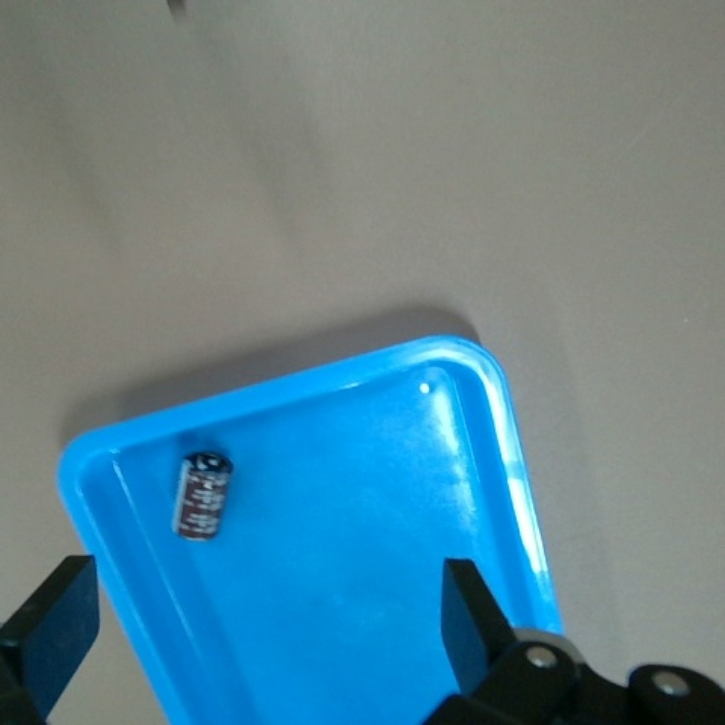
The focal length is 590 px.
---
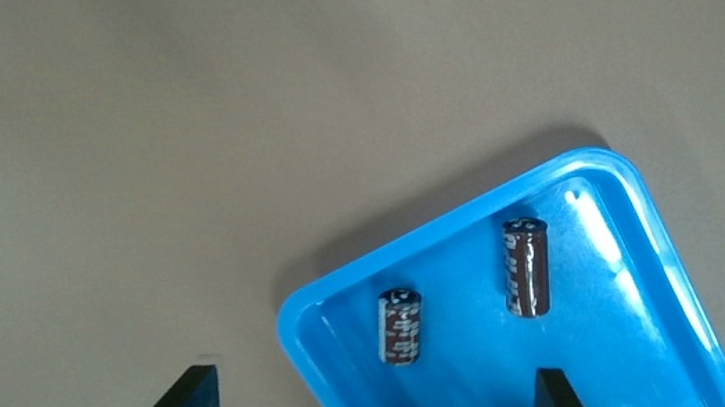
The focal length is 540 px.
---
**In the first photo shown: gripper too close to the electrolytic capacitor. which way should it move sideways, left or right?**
right

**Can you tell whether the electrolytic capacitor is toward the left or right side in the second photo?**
right

